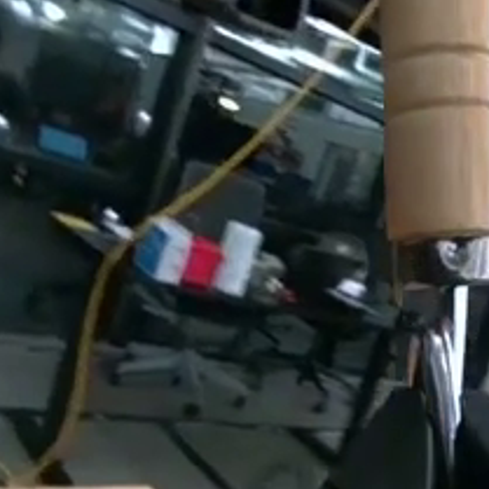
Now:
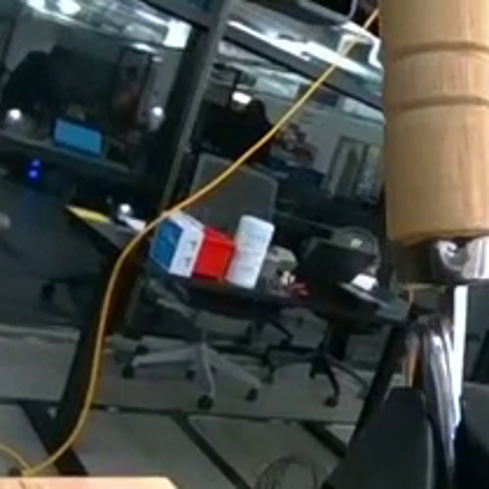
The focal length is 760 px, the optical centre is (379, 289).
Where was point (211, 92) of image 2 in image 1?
[198, 98]
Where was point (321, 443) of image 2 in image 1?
[309, 450]
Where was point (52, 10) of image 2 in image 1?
[38, 16]
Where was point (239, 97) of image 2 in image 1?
[226, 102]
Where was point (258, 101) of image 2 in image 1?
[245, 107]
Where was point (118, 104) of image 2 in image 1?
[103, 110]
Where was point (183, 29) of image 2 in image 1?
[169, 35]
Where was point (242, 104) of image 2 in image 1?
[229, 110]
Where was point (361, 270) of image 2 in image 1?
[348, 276]
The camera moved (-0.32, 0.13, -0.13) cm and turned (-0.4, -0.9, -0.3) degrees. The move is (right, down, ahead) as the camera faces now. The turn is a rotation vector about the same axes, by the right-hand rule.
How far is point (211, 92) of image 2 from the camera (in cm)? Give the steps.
In image 1: (198, 98)
Lens distortion: small
Without the rotation = (198, 98) rotated by (0.4, 0.9, 0.3) degrees = (211, 92)
Disparity in x = 211 - 211 = 0 px, too small to triangulate
Estimated depth ≈ 385.5 cm
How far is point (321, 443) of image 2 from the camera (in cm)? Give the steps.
In image 1: (309, 450)
Lens distortion: small
Without the rotation = (309, 450) rotated by (0.4, 0.9, 0.3) degrees = (320, 444)
Disparity in x = 320 - 321 = -1 px, too small to triangulate
Estimated depth ≈ 368.4 cm
